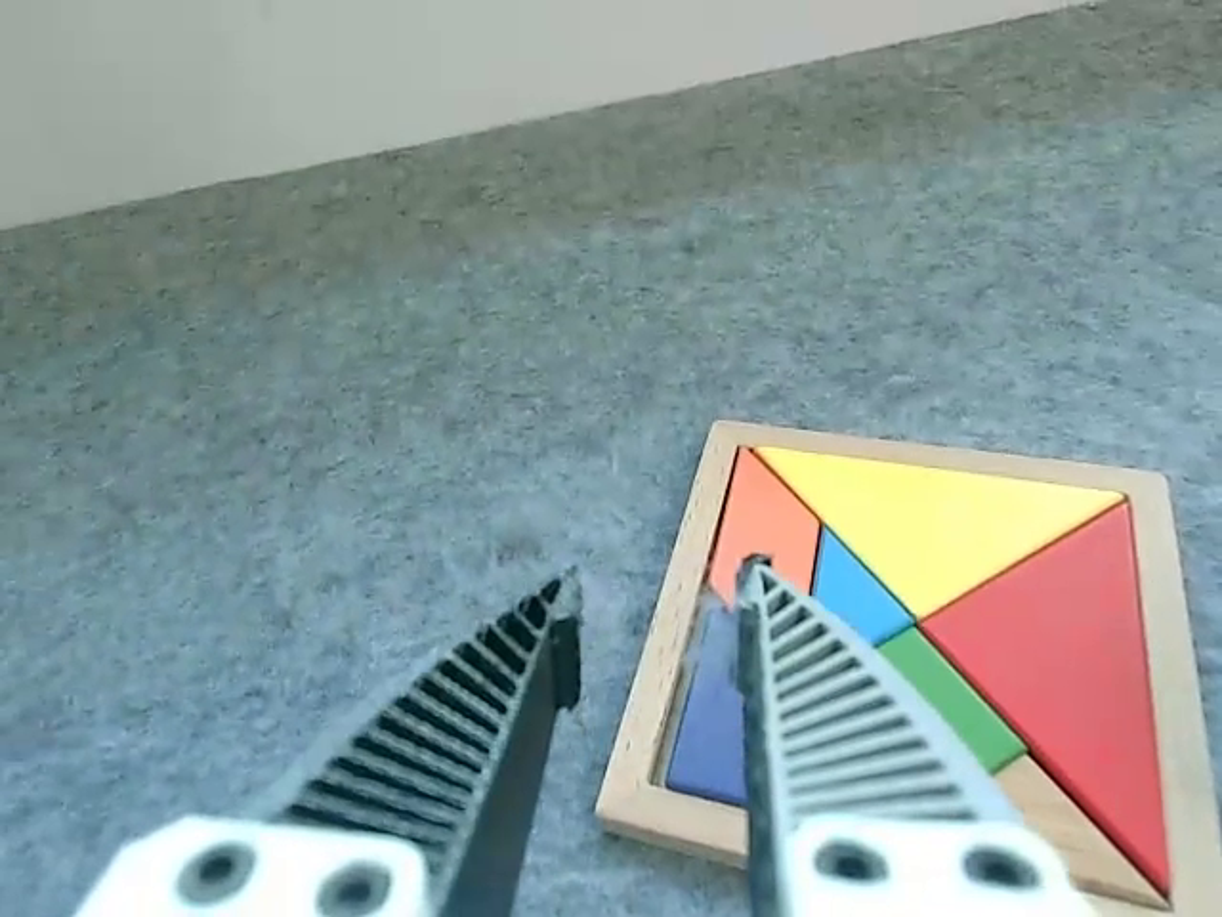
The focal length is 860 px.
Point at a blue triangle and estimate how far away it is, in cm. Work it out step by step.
Pixel: (850, 593)
Endpoints: (817, 558), (891, 636)
Size in pixels = √((891 − 817)² + (636 − 558)²) = 108 px
Physical size ≈ 2.6 cm
Depth = focal length × physical size ÷ size in pixels = 860 × 2.6 ÷ 108 = 20.7 cm
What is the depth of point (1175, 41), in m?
0.402
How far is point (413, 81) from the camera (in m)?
0.408
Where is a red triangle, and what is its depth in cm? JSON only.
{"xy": [1051, 639], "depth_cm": 19.9}
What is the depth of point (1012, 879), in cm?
7.3
